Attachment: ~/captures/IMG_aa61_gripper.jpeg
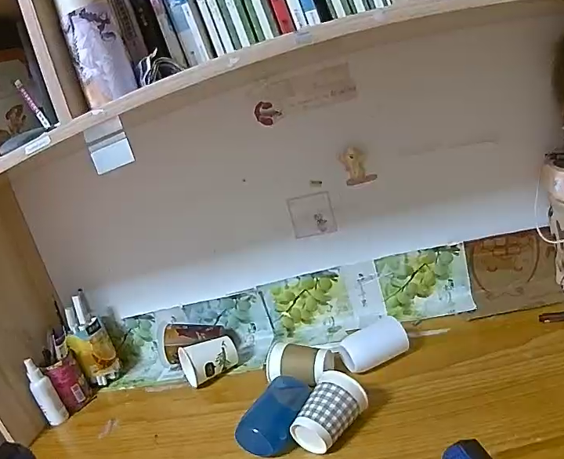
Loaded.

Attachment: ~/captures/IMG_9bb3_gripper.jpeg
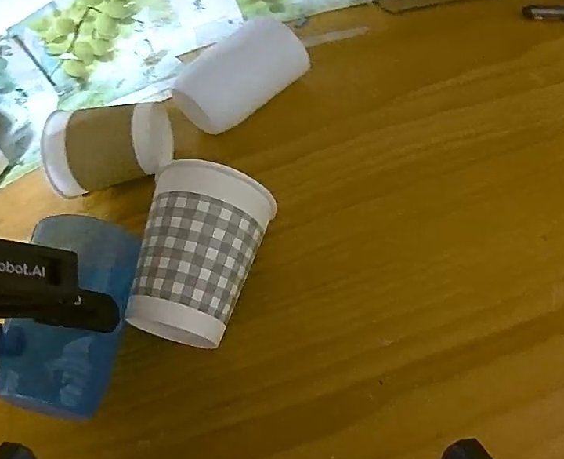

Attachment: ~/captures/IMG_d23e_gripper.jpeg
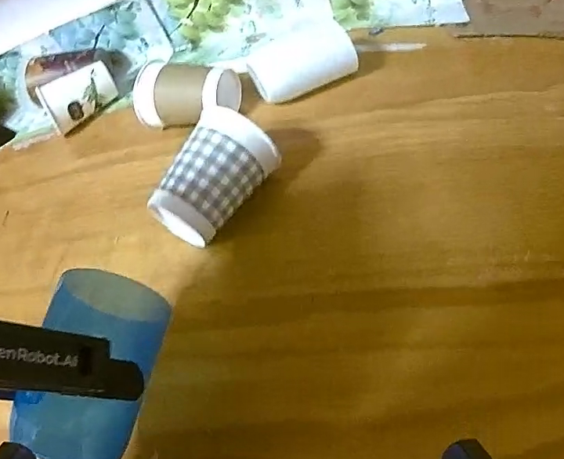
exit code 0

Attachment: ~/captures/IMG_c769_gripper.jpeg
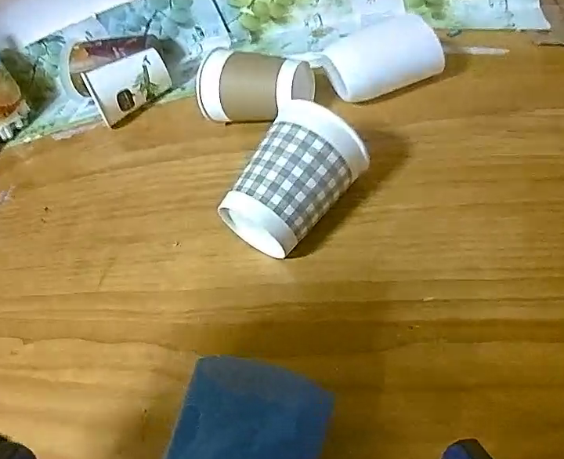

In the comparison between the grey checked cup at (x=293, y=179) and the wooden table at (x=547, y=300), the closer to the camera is the wooden table.
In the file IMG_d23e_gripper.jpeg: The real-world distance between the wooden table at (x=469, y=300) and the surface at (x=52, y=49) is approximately 0.621 m.
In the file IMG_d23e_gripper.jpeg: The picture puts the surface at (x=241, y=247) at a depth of 0.347 m.
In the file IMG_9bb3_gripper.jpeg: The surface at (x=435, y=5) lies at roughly 0.402 m from the camera.
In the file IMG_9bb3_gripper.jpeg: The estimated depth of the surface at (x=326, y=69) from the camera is 0.377 m.
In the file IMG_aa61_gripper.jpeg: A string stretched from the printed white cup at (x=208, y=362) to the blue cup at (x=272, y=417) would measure 0.228 m.
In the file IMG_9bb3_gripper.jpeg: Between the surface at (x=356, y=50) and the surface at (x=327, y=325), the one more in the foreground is the surface at (x=327, y=325).
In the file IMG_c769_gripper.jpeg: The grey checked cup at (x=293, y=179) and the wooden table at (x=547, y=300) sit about 0.163 m from each other.
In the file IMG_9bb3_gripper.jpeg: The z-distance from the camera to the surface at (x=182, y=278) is 0.230 m.
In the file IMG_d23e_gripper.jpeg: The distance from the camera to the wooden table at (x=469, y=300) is 0.272 m.
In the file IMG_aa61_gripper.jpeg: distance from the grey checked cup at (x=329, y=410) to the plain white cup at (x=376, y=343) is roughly 0.163 m
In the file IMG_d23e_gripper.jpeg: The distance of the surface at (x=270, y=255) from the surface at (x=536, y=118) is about 0.245 m.
